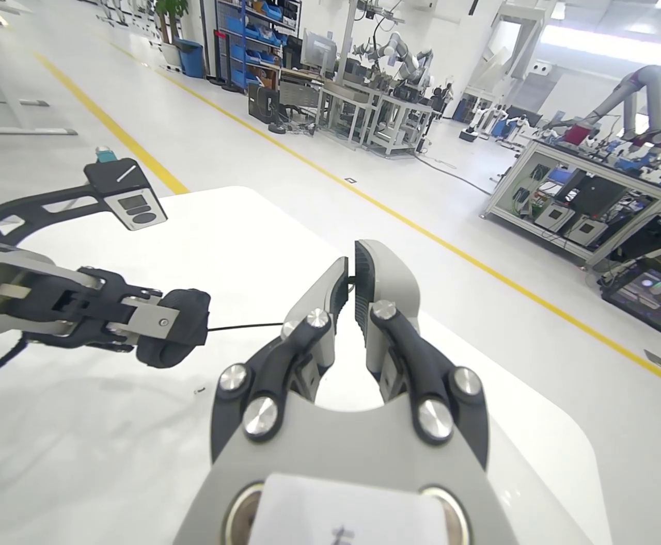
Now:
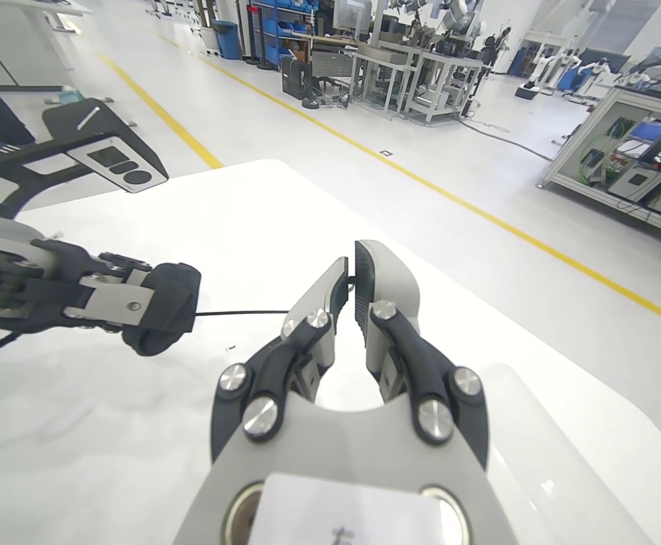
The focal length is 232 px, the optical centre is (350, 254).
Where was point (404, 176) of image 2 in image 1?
[367, 202]
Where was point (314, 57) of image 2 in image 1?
[282, 87]
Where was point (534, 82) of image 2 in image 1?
[473, 128]
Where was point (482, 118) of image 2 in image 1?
[433, 155]
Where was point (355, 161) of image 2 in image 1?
[321, 186]
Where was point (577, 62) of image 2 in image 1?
[505, 115]
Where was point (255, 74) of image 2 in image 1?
[220, 94]
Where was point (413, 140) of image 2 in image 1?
[375, 169]
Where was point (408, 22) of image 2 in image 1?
[368, 66]
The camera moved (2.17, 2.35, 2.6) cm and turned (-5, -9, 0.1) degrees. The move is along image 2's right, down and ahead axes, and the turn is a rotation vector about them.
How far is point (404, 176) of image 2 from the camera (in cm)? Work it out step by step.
In image 1: (367, 202)
Lens distortion: small
With the camera's turn undone = (367, 202) rotated by (5, 9, -0.1) degrees = (405, 179)
Parallax in y = 179 - 176 = 3 px, too small to triangulate
Depth ~ 228.0 cm
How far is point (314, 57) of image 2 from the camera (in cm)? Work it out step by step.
In image 1: (282, 87)
Lens distortion: small
With the camera's turn undone = (282, 87) rotated by (5, 9, -0.1) degrees = (317, 61)
Parallax in y = 61 - 57 = 4 px, too small to triangulate
Depth ~ 330.8 cm
